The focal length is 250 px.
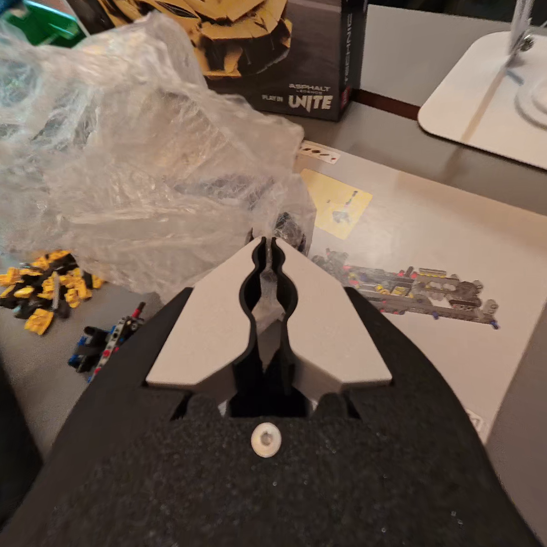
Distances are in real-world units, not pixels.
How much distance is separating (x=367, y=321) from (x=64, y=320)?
340 mm

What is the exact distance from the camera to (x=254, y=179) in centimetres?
14.3

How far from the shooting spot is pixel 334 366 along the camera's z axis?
6.9 centimetres

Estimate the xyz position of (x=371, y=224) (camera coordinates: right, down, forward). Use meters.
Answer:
(0.095, -0.049, 0.242)

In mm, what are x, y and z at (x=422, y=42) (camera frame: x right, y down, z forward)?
(189, -294, 311)

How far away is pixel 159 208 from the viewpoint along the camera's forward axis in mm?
138

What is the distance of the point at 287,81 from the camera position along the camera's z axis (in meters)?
0.278

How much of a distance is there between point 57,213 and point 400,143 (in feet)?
1.003

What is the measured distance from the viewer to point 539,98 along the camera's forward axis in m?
0.238

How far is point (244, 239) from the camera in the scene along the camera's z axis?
14.9 centimetres

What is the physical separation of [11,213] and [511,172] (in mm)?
372

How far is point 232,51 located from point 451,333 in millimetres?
359

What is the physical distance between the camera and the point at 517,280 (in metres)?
0.199

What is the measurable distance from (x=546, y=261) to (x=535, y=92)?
0.178 meters

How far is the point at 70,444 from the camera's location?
0.053 meters

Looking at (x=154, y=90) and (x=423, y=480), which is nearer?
(x=423, y=480)

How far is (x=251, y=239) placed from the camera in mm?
148

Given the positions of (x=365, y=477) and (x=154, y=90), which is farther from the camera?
(x=154, y=90)

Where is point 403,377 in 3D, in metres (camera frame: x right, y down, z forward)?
(0.033, 0.026, 0.066)

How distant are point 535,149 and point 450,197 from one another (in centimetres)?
8.8

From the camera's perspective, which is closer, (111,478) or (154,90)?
(111,478)
